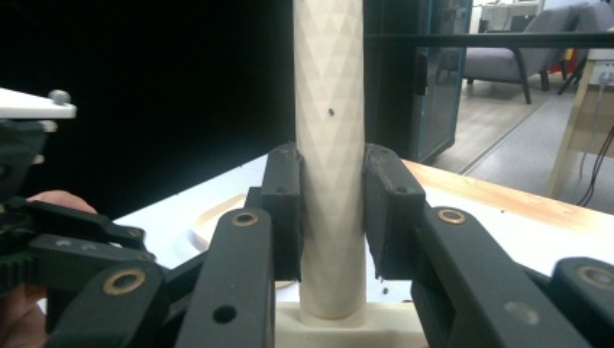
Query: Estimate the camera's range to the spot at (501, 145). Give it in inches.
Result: 84.6
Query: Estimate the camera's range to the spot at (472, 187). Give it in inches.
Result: 19.0
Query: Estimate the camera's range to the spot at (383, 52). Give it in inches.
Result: 52.6
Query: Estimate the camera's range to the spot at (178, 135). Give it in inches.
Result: 30.9
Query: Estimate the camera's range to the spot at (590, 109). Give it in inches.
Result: 46.3
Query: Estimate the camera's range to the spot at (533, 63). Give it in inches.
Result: 93.1
